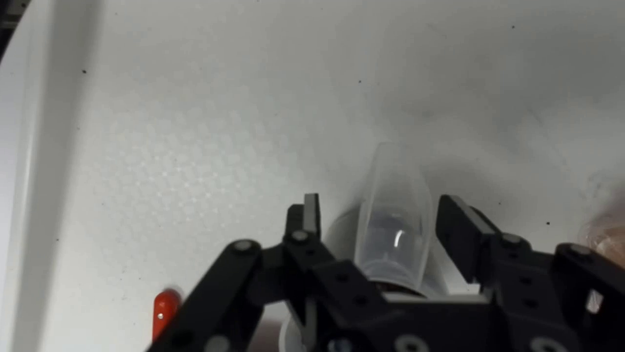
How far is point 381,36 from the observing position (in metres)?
0.20

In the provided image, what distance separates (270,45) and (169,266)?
0.18 meters

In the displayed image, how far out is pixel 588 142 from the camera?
19.7 cm

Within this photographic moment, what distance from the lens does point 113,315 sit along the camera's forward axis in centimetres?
29.5

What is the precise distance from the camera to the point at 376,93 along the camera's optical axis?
207mm

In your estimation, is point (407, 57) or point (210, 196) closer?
point (407, 57)

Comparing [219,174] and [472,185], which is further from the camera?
[219,174]

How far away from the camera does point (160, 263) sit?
271mm

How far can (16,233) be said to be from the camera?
0.26 metres

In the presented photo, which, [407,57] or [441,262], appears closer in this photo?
[407,57]

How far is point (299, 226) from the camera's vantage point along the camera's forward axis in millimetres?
137

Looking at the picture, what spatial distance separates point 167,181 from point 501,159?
21.4 centimetres

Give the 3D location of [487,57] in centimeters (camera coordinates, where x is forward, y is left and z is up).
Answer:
(19.2, -9.4, 6.3)

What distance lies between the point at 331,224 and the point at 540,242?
12.8cm

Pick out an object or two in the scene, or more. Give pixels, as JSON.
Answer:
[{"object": "clear handle", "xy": [393, 234]}]

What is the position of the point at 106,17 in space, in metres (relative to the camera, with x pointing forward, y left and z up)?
(0.217, 0.125, 0.096)

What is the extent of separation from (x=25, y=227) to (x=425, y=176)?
0.920 ft

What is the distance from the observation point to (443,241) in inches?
6.42
